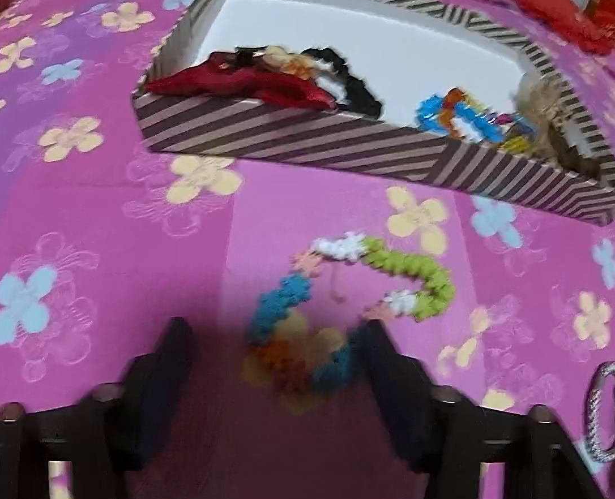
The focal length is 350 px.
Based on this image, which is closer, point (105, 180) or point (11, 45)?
point (105, 180)

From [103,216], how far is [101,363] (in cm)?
6.8

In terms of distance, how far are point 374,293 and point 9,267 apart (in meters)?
0.167

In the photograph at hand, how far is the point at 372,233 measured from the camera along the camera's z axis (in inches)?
6.23

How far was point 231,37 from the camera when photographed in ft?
0.733

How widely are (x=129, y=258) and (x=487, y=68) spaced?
0.339 meters

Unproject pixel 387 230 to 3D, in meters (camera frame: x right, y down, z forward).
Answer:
(0.037, -0.009, 0.161)

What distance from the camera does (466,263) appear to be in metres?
0.159

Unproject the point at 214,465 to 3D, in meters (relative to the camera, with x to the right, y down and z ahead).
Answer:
(-0.030, 0.076, 0.101)

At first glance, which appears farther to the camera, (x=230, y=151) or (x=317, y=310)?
(x=230, y=151)

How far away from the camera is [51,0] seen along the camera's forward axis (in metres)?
0.264

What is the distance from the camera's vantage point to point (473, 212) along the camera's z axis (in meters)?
0.176

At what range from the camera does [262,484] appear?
0.331ft

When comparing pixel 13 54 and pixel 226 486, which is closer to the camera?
pixel 226 486

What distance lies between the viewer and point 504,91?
25.6 cm

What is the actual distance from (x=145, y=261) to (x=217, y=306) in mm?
37

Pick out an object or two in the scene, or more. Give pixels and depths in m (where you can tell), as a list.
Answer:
- beaded bracelet (415, 269)
- pink flowered cover (53, 224): 0.133 m
- striped box (280, 140): 0.154 m

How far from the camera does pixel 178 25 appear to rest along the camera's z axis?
0.544 ft
